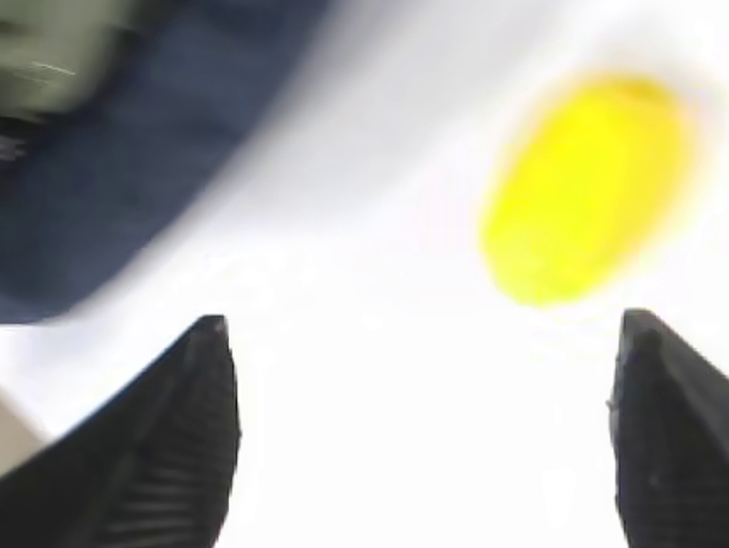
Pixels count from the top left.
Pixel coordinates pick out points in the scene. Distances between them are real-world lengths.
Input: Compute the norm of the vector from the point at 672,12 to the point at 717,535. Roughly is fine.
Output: 234 mm
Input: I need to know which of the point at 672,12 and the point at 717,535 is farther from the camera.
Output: the point at 672,12
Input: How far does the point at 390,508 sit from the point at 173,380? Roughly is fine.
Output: 298 mm
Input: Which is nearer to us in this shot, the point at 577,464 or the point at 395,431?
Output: the point at 577,464
